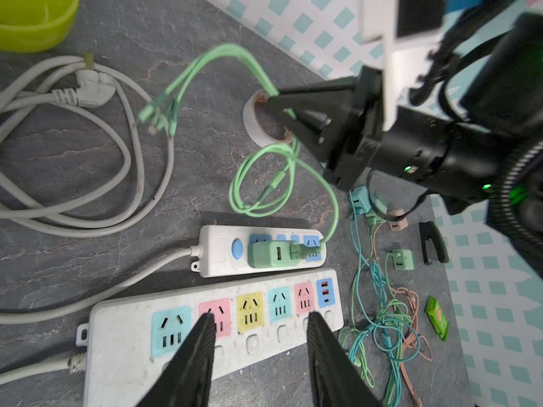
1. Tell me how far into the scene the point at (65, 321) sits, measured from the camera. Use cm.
I'd estimate 17.9cm.
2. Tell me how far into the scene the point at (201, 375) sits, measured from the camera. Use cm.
I'd estimate 7.7cm.
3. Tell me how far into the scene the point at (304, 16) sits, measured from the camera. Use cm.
I'd estimate 41.7cm.
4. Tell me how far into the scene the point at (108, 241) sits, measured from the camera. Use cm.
I'd estimate 20.7cm.
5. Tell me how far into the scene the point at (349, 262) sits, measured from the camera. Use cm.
I'd estimate 42.1cm.
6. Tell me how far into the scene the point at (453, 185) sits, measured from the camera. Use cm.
I'd estimate 19.6cm.
